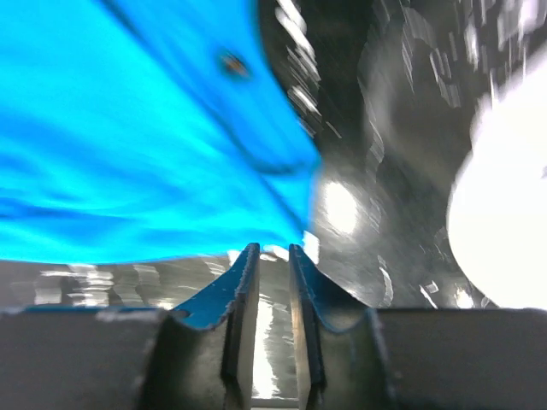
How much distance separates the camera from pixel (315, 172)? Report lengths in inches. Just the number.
8.4
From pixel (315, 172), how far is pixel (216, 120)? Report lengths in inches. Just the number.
2.7
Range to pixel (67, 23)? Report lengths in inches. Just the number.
7.3
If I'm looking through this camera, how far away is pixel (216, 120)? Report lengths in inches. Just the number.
8.0
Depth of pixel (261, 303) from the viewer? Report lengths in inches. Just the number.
10.4
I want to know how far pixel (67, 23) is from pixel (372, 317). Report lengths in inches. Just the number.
8.9
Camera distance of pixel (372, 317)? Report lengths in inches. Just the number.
1.6
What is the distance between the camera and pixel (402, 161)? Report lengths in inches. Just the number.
8.0
